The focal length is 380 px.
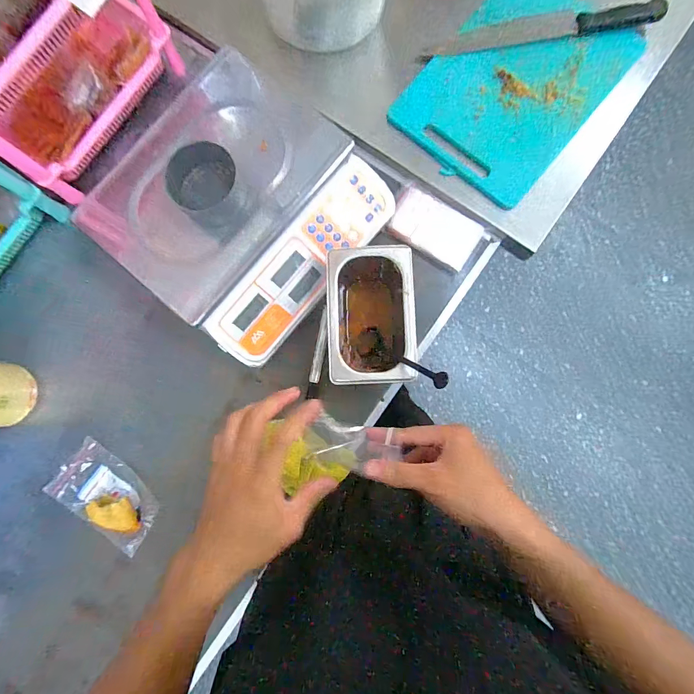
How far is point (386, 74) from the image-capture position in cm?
67.9

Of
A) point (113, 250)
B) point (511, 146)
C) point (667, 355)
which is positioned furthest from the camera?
point (511, 146)

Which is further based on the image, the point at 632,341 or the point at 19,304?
the point at 19,304

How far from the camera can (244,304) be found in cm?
52.1

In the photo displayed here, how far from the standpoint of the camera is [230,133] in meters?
0.513

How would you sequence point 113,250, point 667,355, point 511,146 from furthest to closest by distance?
1. point 511,146
2. point 113,250
3. point 667,355

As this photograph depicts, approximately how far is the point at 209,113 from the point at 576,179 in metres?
0.538

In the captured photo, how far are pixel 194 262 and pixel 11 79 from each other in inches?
11.20

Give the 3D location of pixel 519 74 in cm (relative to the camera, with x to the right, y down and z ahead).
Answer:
(26.1, -41.1, 57.8)

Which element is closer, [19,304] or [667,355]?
[667,355]

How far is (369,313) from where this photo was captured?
568mm

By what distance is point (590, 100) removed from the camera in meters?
0.578

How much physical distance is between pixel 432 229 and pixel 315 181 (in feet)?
0.628

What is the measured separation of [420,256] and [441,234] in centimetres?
4.8

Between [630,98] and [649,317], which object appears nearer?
[649,317]

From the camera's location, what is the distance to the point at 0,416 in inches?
20.97

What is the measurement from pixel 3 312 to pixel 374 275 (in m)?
0.568

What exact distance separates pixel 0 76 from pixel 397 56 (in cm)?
56.7

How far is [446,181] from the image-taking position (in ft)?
1.926

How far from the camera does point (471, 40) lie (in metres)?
0.601

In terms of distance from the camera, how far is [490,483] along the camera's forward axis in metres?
0.316

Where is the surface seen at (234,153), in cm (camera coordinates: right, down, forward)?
(-14.7, -25.3, 50.0)

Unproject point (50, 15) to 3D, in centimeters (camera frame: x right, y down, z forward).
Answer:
(-34.5, -38.5, 44.5)
